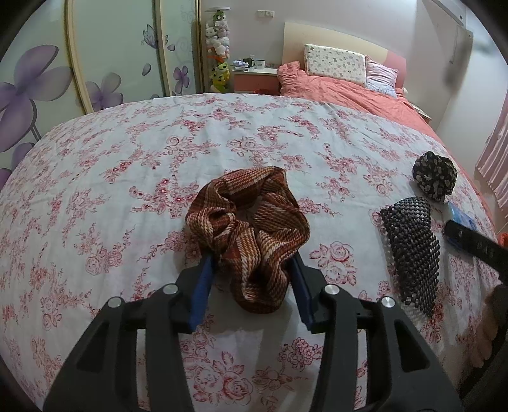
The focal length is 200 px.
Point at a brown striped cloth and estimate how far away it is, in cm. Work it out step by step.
Pixel: (251, 231)
Opposite edges: (218, 262), (299, 209)
Span in pixels = sqrt((299 - 218)**2 + (262 - 209)**2) = 97 px
Real span ~ 5.6 cm
Distance from the camera = focal length * real span / span in pixels = 200 * 5.6 / 97 = 11.5 cm
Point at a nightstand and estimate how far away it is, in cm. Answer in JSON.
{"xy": [257, 79], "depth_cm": 154.1}
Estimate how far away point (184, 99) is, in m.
0.307
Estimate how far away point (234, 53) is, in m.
1.572
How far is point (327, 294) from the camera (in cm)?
7.0
